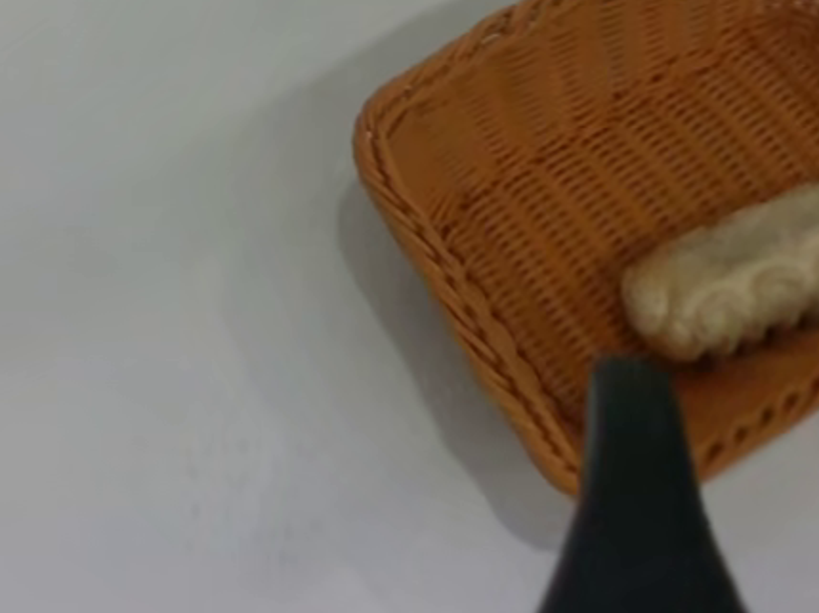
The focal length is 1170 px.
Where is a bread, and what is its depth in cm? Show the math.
Pixel: (787, 266)
Edges: (761, 202), (809, 317)
Span in the image = √((809 - 761)² + (317 - 202)²) = 125 px
Actual span ≈ 5.7 cm
Distance from the camera = focal length · actual span / span in the image = 1170 · 5.7 / 125 = 53.4 cm
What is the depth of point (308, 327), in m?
0.537
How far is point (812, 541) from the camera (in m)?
0.513
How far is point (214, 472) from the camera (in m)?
0.507
